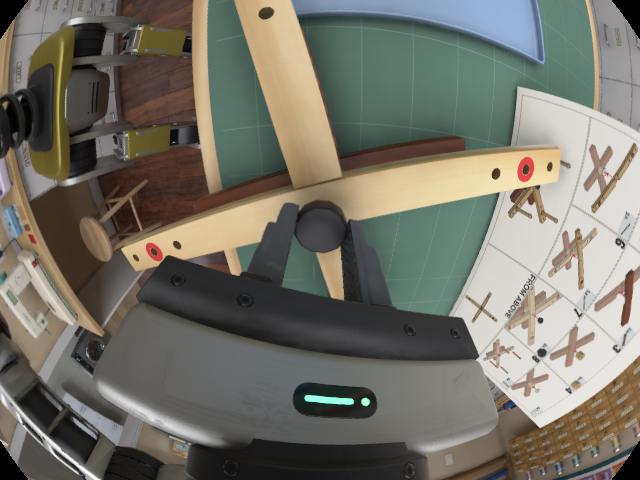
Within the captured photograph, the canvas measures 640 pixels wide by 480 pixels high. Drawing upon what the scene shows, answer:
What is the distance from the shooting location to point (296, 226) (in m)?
0.139

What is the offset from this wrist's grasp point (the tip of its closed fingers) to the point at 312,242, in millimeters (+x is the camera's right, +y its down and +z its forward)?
(-5, 12, -8)

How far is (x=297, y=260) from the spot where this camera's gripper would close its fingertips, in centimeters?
14.7

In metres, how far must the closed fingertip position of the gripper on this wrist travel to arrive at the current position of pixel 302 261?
0.147

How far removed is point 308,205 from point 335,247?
0.032 m

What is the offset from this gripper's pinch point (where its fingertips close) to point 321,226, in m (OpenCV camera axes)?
(0.000, 0.002, -0.015)

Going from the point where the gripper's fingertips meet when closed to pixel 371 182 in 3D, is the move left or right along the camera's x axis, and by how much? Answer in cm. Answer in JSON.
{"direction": "right", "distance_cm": 3.7}

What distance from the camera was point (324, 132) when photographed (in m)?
0.140

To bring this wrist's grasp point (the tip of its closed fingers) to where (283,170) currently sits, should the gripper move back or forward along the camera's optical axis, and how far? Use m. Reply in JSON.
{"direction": "forward", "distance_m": 0.070}

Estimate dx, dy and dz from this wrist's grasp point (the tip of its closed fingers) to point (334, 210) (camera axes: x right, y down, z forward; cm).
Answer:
(0.8, -0.7, -1.9)

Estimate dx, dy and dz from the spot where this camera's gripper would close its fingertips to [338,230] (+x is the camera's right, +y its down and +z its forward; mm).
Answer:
(11, 5, -14)

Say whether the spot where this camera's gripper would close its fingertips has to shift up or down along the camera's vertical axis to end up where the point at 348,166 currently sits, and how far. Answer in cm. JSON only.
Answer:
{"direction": "up", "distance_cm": 5.8}

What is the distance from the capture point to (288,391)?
40mm

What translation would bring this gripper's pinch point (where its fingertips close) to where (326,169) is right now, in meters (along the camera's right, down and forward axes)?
(0.004, -0.039, 0.002)

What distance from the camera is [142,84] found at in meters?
0.773

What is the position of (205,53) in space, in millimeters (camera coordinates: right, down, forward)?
(-116, -189, 155)

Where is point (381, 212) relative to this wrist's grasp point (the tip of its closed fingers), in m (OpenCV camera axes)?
(0.047, -0.011, 0.019)

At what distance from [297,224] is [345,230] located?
0.030 metres

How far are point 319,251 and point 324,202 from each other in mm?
32

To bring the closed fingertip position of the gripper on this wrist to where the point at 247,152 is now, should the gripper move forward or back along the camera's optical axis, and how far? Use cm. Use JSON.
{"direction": "forward", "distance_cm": 6.5}
